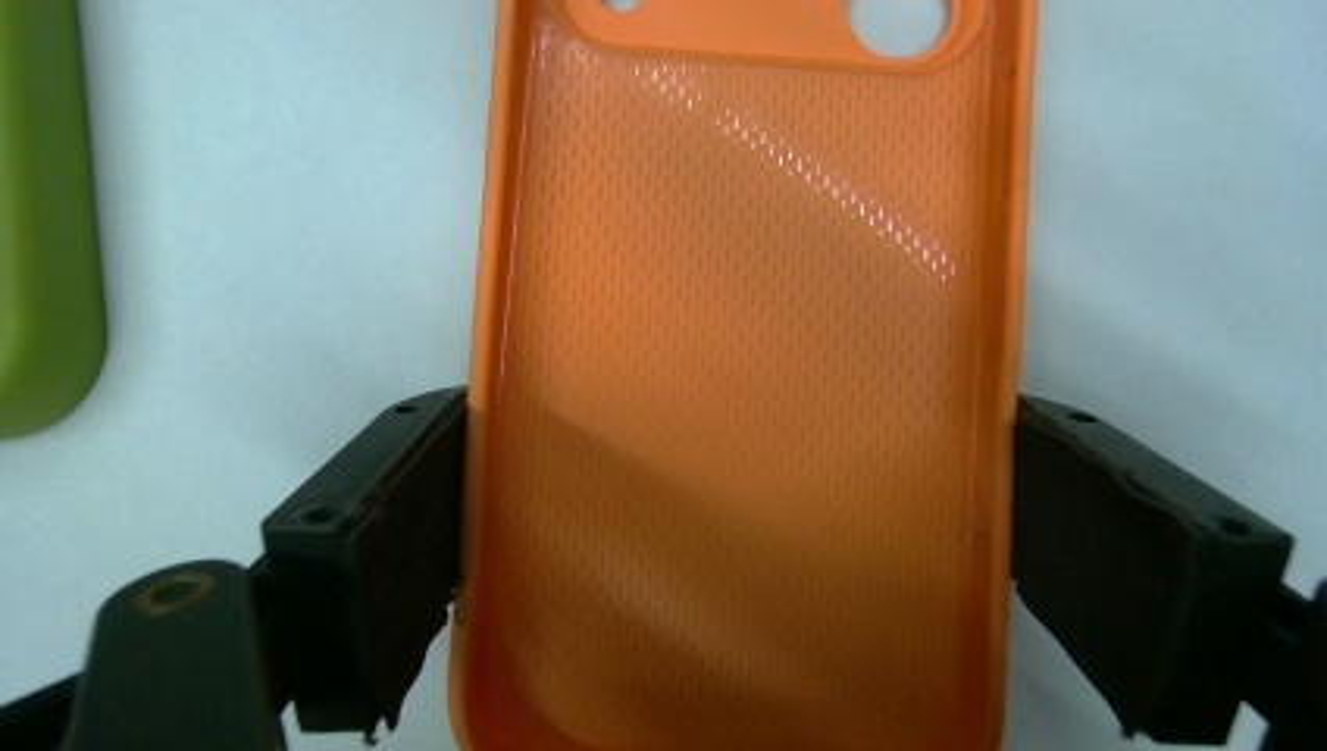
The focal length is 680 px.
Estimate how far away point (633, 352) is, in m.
0.090
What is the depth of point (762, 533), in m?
0.087
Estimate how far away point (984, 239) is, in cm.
8.8
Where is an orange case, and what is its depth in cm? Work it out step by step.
Location: (743, 380)
Opposite edges: (475, 362), (1016, 387)
Apparent size = √((1016 - 475)² + (387 - 362)²) = 542 px
Physical size ≈ 6.7 cm
Distance = focal length · physical size / apparent size = 680 · 6.7 / 542 = 8.4 cm
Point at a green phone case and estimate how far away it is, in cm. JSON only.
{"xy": [51, 311], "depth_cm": 9.6}
